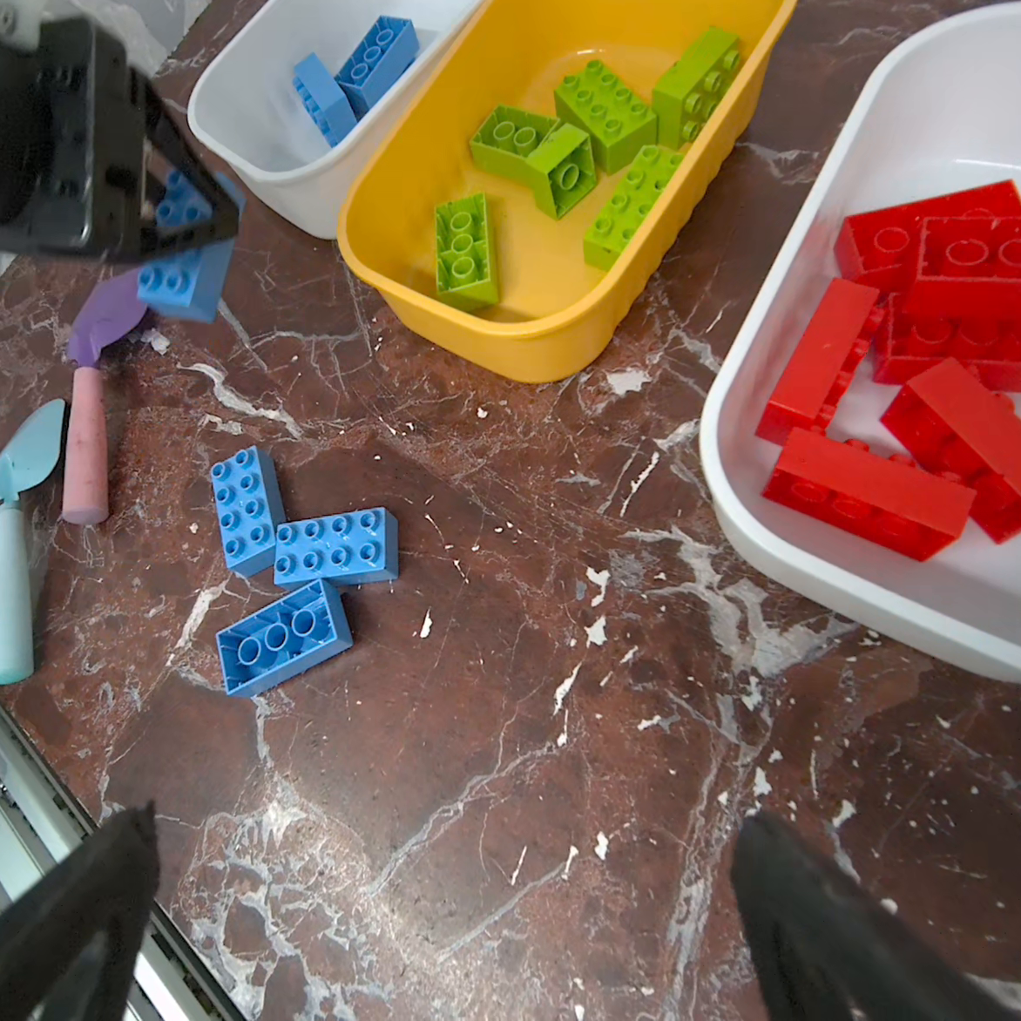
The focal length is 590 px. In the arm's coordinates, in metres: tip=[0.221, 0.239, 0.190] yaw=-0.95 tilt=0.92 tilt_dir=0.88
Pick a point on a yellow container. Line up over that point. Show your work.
Yellow container: at (554, 21)
Going straight down, the gripper lands at: (569, 797)
Offset right in the picture ≈ 0.037 m, after correcting for the viewing angle (in raw pixels, the point is left of the landing spot)
Offset up in the picture ≈ 0.416 m
Picture right, in the arm's axes = (cos(yaw), sin(yaw)) = (cos(-0.95), sin(-0.95)) = (0.582, -0.813)
Picture up, in the arm's axes = (-sin(yaw), cos(yaw)) = (0.813, 0.582)
Move = offset right × picture right + offset up × picture up = 0.037 × (0.582, -0.813) + 0.416 × (0.813, 0.582) = (0.360, 0.212) m
Goal = tip + move = (0.221, 0.239) + (0.360, 0.212) = (0.581, 0.451) m
Length of the move = √(0.360² + 0.212²) = 0.418 m
Already lined up (within 0.02 m)? 0.418 ≥ 0.02, so no
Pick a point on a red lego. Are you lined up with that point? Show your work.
Red lego: at (955, 423)
Going straight down, the gripper lands at: (569, 797)
Offset right in the picture ≈ 0.161 m
Offset up in the picture ≈ 0.121 m
Picture right, in the arm's axes = (cos(yaw), sin(yaw)) = (cos(-0.95), sin(-0.95)) = (0.582, -0.813)
Picture up, in the arm's axes = (-sin(yaw), cos(yaw)) = (0.813, 0.582)
Move = offset right × picture right + offset up × picture up = 0.161 × (0.582, -0.813) + 0.121 × (0.813, 0.582) = (0.192, -0.060) m
Goal = tip + move = (0.221, 0.239) + (0.192, -0.060) = (0.413, 0.179) m
Length of the move = √(0.192² + (-0.060)²) = 0.201 m
Lined up (within 0.02 m)? 0.201 ≥ 0.02, so no
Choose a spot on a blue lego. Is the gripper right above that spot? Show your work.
Blue lego: at (293, 634)
Going straight down, the gripper lands at: (569, 797)
Offset right in the picture ≈ -0.129 m
Offset up in the picture ≈ 0.070 m
Picture right, in the arm's axes = (cos(yaw), sin(yaw)) = (cos(-0.95), sin(-0.95)) = (0.582, -0.813)
Picture up, in the arm's axes = (-sin(yaw), cos(yaw)) = (0.813, 0.582)
Move = offset right × picture right + offset up × picture up = -0.129 × (0.582, -0.813) + 0.070 × (0.813, 0.582) = (-0.018, 0.146) m
Goal = tip + move = (0.221, 0.239) + (-0.018, 0.146) = (0.203, 0.385) m
Length of the move = √((-0.018)² + 0.146²) = 0.147 m
Lined up (within 0.02 m)? 0.147 ≥ 0.02, so no
